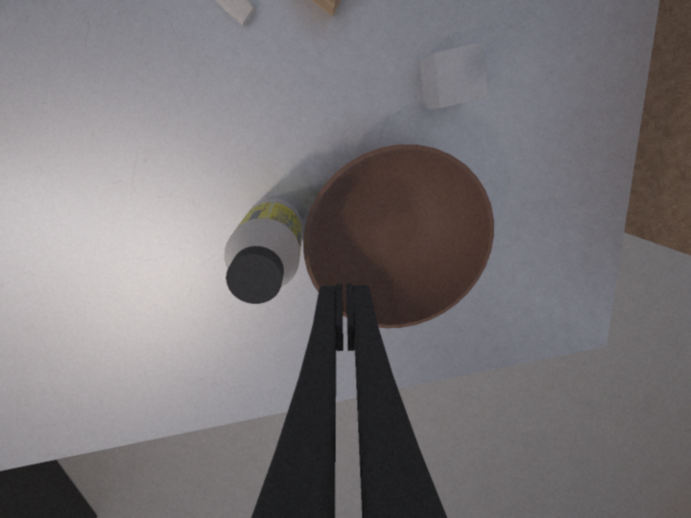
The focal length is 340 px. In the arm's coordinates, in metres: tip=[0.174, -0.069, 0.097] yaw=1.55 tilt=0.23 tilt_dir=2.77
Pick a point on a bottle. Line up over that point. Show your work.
Bottle: at (263, 251)
Where the gripper would land: (325, 195)
Gap right in the image ≈ -0.037 m
Gap up in the image ≈ -0.018 m
Image right, in the arm's axes = (cos(yaw), sin(yaw)) = (cos(1.55), sin(1.55)) = (0.021, 1.000)
Image up, in the arm's axes = (-sin(yaw), cos(yaw)) = (-1.000, 0.021)
Move = gap right * image right + gap up * image up = -0.037 * (0.021, 1.000) + (-0.018) * (-1.000, 0.021) = (0.017, -0.037) m
Goal = tip + move = (0.174, -0.069) + (0.017, -0.037) = (0.191, -0.106) m
Length of the move = sqrt(0.017^2 + (-0.037)^2) = 0.041 m
Lined up to begin with (within 0.02 m)? 0.041 >= 0.02, so no
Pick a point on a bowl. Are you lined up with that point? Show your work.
Bowl: at (401, 232)
Where the gripper would land: (325, 195)
Gap right in the image ≈ 0.064 m
Gap up in the image ≈ -0.041 m
Image right, in the arm's axes = (cos(yaw), sin(yaw)) = (cos(1.55), sin(1.55)) = (0.021, 1.000)
Image up, in the arm's axes = (-sin(yaw), cos(yaw)) = (-1.000, 0.021)
Move = gap right * image right + gap up * image up = 0.064 * (0.021, 1.000) + (-0.041) * (-1.000, 0.021) = (0.042, 0.063) m
Goal = tip + move = (0.174, -0.069) + (0.042, 0.063) = (0.216, -0.006) m
Length of the move = sqrt(0.042^2 + 0.063^2) = 0.076 m
Lined up (within 0.02 m)? 0.076 >= 0.02, so no
